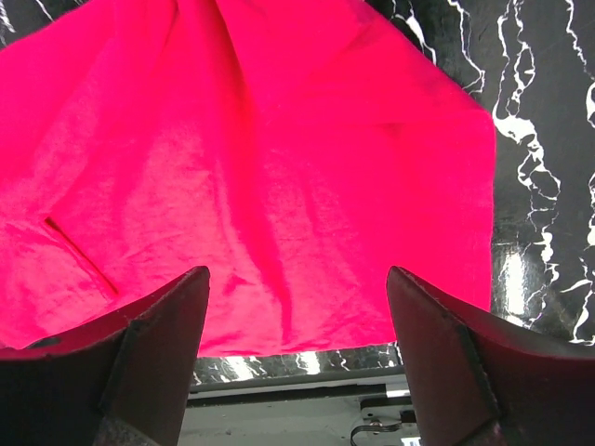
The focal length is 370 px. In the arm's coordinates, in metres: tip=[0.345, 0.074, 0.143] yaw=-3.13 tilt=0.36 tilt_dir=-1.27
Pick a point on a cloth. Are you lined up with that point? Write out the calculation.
Cloth: at (277, 144)
Where the gripper would land: (317, 162)
Error right in the picture ≈ -0.028 m
Error up in the picture ≈ 0.013 m
Picture right, in the arm's axes = (cos(yaw), sin(yaw)) = (cos(-3.13), sin(-3.13)) = (-1.000, -0.012)
Picture up, in the arm's axes = (-sin(yaw), cos(yaw)) = (0.012, -1.000)
Move = error right * picture right + error up * picture up = -0.028 * (-1.000, -0.012) + 0.013 * (0.012, -1.000) = (0.028, -0.013) m
Goal = tip + move = (0.345, 0.074) + (0.028, -0.013) = (0.373, 0.061) m
Distance to move = sqrt(0.028^2 + (-0.013)^2) = 0.031 m
Lined up (within 0.02 m)? 0.031 >= 0.02, so no
